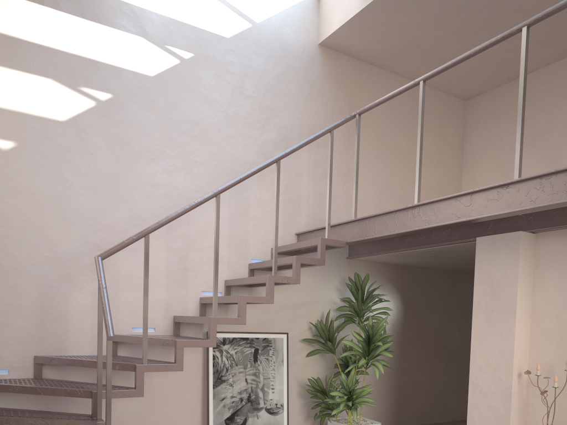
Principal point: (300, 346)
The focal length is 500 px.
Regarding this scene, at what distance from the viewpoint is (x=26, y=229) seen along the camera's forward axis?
4.04 metres

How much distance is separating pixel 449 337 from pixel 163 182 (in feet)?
13.5

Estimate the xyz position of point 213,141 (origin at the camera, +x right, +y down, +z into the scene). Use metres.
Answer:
(-0.84, -1.97, 4.82)

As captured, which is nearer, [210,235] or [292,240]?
[210,235]

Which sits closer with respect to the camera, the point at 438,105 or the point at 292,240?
the point at 292,240

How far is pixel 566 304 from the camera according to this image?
3.60 m

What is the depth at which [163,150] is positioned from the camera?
4574mm

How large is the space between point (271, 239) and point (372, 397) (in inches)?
88.8

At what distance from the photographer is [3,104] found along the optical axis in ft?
12.8

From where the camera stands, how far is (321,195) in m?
5.50

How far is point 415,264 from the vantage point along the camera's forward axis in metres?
6.05

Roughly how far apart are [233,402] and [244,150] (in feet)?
8.21

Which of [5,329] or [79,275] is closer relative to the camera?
[5,329]

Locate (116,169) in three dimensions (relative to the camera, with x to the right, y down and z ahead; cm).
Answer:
(-160, -154, 437)

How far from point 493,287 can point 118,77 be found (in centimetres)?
362

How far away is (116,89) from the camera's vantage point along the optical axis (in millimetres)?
4329

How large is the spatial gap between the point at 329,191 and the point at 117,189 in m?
1.86

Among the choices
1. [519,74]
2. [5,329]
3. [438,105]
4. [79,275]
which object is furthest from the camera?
[438,105]

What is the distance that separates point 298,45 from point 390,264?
8.41 ft

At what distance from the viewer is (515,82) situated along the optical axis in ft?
19.6

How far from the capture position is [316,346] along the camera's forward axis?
560 centimetres

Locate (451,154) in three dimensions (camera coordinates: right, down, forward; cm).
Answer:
(196, -250, 653)

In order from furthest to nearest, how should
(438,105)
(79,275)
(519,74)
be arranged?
(438,105)
(519,74)
(79,275)
